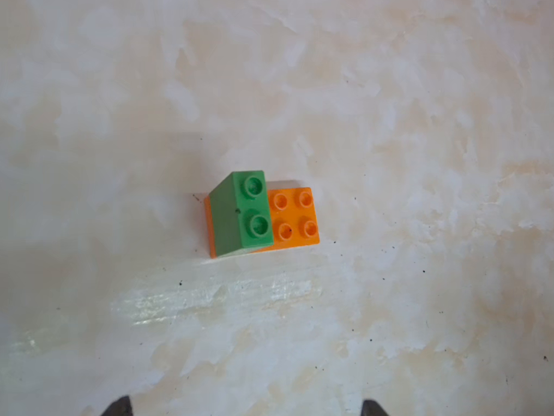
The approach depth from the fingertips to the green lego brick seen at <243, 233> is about 0.071 metres.
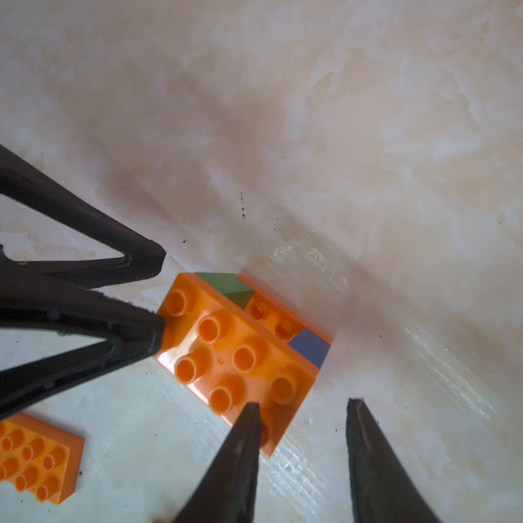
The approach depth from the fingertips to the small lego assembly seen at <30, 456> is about 0.041 metres.
